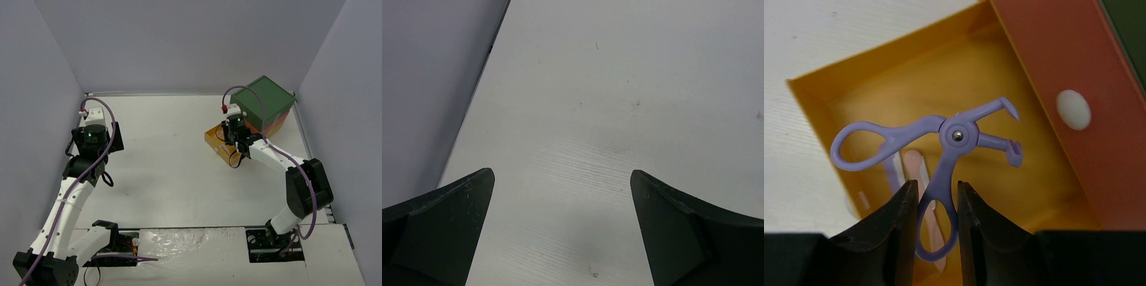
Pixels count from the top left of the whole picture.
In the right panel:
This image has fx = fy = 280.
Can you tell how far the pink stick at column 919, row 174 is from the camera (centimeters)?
24.0 centimetres

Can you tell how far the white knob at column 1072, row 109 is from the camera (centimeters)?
15.7 centimetres

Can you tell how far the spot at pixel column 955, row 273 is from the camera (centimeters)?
23.8 centimetres

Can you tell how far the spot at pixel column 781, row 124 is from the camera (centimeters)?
22.5 centimetres

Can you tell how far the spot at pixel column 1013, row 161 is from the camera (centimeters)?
15.4 centimetres

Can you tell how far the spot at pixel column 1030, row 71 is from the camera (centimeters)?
18.0 centimetres

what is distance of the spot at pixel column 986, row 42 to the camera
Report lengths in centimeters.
25.6 centimetres

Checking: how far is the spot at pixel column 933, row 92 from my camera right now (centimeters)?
24.7 centimetres

